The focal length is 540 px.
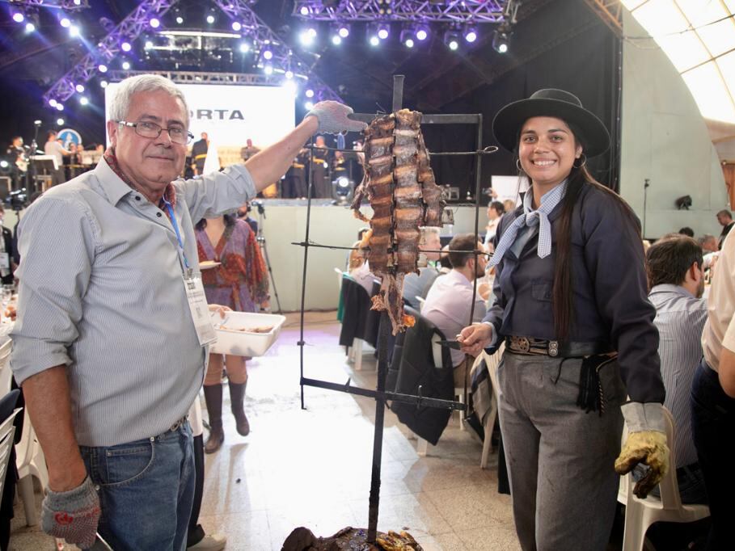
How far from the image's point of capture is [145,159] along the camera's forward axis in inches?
50.9

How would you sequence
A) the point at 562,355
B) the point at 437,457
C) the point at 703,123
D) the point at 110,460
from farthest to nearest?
the point at 703,123
the point at 437,457
the point at 562,355
the point at 110,460

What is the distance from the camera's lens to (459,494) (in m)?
2.95

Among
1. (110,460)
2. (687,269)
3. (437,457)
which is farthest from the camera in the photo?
(437,457)

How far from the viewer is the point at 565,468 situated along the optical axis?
1561mm

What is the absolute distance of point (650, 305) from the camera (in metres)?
1.47

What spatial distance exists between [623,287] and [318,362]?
14.1ft

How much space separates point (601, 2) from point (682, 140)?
3.11m

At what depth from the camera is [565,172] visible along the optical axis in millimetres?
1663

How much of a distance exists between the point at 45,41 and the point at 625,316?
51.4ft

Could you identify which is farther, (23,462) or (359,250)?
(23,462)

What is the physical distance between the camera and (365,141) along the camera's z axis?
163cm

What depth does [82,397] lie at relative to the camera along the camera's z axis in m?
1.20

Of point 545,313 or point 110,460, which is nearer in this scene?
point 110,460

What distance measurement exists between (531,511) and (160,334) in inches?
51.1

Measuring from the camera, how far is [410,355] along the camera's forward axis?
3.25m

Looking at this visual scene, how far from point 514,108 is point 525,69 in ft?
36.1

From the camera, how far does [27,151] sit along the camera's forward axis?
10414 millimetres

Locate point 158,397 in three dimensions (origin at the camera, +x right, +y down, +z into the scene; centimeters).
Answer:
(-48, 28, 125)

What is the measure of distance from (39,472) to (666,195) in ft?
36.0

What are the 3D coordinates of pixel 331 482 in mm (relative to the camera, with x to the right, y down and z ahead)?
(-199, 1153, 3020)

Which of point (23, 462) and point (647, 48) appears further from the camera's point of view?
point (647, 48)

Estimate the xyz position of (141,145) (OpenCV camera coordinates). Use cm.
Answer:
(-54, -31, 129)
